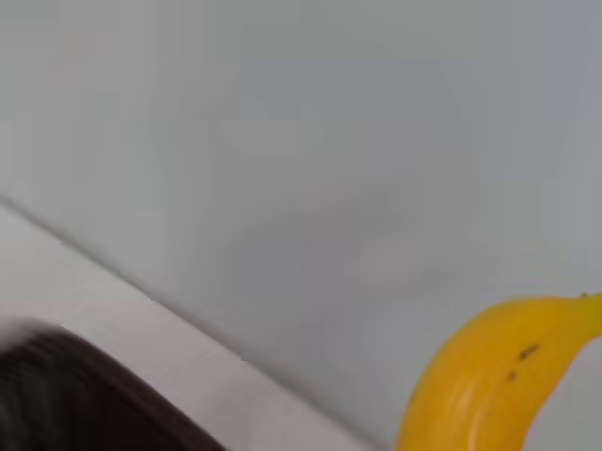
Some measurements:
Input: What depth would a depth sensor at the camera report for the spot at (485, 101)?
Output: 295 millimeters
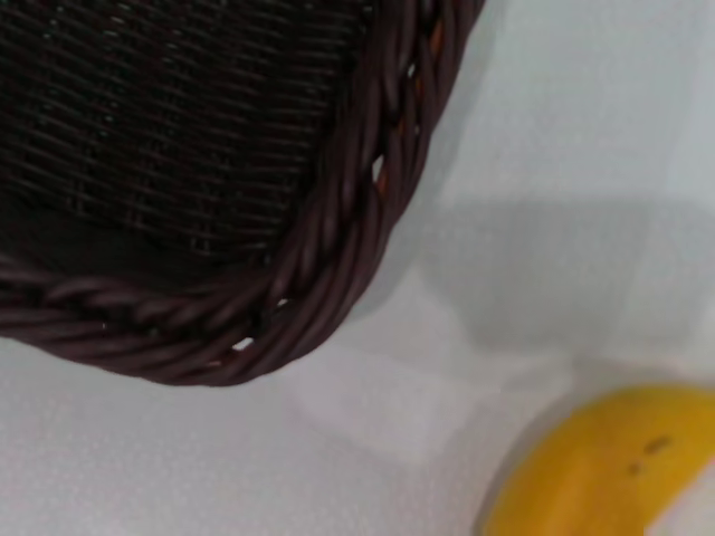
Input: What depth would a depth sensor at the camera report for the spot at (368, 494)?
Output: 266 millimeters
